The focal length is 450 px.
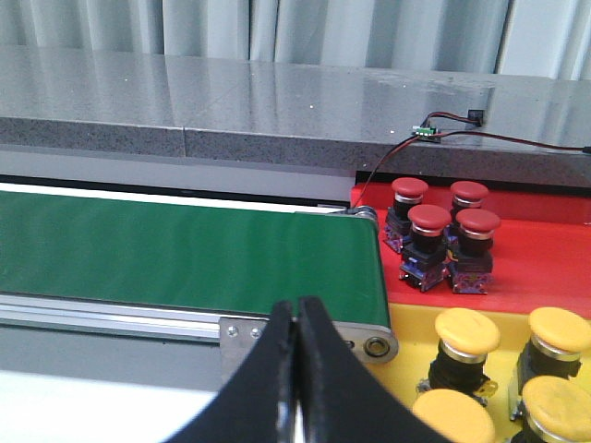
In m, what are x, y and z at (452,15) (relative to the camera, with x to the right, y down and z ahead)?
(0.378, -0.464, 1.086)

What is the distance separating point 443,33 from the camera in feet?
3.613

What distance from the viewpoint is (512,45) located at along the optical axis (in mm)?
1070

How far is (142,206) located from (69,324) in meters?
0.146

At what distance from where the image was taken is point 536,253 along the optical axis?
50.8 centimetres

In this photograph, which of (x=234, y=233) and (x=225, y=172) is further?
(x=225, y=172)

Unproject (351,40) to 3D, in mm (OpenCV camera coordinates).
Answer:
(143, -413, 1104)

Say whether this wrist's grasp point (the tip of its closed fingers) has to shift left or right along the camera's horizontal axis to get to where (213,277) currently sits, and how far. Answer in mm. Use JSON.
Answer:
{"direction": "left", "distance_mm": 60}

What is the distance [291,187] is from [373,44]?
2.167ft

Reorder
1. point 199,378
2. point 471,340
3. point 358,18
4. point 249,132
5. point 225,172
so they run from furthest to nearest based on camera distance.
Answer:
point 358,18, point 225,172, point 249,132, point 199,378, point 471,340

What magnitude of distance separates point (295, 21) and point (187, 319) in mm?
953

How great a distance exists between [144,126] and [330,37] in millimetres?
694

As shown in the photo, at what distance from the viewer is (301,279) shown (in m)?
0.332

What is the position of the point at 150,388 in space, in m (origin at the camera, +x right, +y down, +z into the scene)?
(-0.100, 0.125, 0.324)

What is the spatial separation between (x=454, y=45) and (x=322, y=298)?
100.3 cm

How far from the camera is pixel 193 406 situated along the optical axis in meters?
0.311

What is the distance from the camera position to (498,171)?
548mm

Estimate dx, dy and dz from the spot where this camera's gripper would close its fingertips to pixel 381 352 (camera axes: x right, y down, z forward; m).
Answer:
(0.054, 0.057, 0.172)

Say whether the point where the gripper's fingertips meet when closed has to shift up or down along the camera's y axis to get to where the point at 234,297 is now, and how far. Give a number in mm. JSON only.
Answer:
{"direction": "down", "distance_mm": 27}

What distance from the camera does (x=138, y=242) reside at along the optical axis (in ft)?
1.211

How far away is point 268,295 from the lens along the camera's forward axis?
0.312 meters

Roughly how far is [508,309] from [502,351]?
0.060m

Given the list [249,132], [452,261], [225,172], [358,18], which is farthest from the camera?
[358,18]

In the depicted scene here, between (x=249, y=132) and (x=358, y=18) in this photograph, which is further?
(x=358, y=18)

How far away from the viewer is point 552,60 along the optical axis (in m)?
1.072

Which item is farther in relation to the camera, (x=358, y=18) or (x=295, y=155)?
(x=358, y=18)

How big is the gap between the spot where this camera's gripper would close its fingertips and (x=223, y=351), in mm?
199
